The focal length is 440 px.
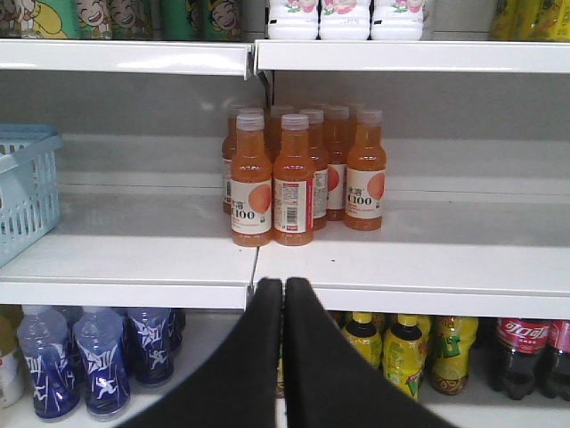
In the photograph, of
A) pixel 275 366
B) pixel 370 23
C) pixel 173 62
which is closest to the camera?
pixel 275 366

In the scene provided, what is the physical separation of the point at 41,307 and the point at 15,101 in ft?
1.36

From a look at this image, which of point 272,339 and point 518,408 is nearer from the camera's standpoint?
point 272,339

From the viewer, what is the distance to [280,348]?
0.10 m

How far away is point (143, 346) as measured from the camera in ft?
2.53

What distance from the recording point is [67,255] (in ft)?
2.11

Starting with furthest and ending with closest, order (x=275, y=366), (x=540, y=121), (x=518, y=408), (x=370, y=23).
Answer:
(x=540, y=121), (x=518, y=408), (x=370, y=23), (x=275, y=366)

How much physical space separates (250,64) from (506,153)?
0.59m

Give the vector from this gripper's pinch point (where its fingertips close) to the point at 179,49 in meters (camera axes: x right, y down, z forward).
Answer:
(-0.109, -0.190, 0.349)

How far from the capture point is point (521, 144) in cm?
84.1

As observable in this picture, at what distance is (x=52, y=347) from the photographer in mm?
691

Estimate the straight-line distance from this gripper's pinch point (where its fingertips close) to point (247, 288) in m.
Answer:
0.46

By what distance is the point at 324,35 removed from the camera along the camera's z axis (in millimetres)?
548

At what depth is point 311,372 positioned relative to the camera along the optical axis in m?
0.07

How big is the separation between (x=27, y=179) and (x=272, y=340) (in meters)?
0.66

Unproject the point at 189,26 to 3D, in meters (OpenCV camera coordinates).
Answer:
(-0.157, -0.293, 0.744)

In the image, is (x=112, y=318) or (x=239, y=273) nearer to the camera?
(x=239, y=273)

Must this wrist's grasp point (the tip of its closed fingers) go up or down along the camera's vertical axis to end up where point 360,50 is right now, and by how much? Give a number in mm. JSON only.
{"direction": "up", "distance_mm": 187}

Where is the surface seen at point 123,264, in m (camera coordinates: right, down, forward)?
(-0.223, 0.089, 0.621)

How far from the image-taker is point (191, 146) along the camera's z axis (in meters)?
0.87

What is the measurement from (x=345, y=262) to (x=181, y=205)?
357 millimetres

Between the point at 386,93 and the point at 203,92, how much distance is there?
0.34 meters

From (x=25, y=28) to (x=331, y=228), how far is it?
0.51m

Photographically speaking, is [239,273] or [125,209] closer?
[239,273]

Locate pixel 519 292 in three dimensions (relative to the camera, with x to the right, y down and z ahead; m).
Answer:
(0.302, 0.117, 0.565)

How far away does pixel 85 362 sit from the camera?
70.1 cm

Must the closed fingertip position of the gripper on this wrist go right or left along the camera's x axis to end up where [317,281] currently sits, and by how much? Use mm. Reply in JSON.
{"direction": "right", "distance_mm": 46}
